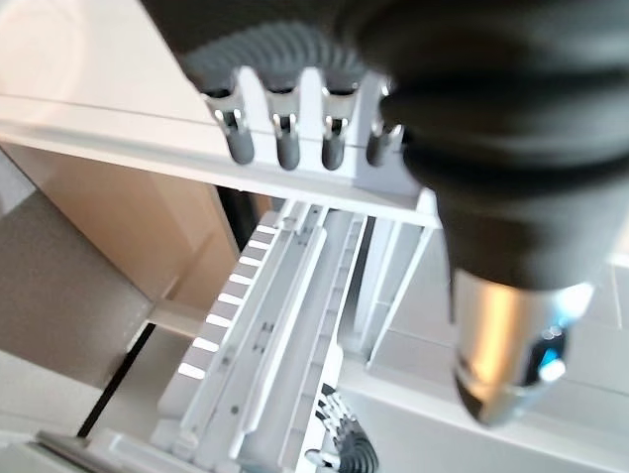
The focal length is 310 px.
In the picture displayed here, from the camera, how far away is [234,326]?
0.366 m

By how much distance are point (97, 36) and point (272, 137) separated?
207 millimetres

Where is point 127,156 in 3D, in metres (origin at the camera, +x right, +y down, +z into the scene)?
(-0.256, -0.109, 0.437)

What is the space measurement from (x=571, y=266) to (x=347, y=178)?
315 millimetres

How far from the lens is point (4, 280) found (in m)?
0.667

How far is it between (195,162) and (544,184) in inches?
16.73

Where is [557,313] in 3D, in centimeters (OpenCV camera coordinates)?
(5.1, 1.6, 6.4)

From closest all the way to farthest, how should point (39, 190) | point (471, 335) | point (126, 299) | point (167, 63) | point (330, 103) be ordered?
point (471, 335) < point (330, 103) < point (167, 63) < point (39, 190) < point (126, 299)

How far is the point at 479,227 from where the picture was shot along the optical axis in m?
0.060

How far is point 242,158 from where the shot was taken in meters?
0.171

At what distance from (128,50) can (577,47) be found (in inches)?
16.41

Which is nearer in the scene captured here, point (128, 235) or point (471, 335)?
point (471, 335)

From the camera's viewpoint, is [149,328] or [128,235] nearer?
[128,235]

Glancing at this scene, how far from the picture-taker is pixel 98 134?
45.7 centimetres

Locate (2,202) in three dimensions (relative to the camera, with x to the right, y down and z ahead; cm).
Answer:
(-64.8, -6.9, 65.5)

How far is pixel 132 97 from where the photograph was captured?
39.0 cm

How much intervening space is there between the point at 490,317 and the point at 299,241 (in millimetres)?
389

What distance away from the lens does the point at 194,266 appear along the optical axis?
0.866m

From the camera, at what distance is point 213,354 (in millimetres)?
348

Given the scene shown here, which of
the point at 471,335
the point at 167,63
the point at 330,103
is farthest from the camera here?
the point at 167,63

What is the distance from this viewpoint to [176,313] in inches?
42.79

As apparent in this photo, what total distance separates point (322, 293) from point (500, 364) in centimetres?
32.3

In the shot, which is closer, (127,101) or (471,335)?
(471,335)
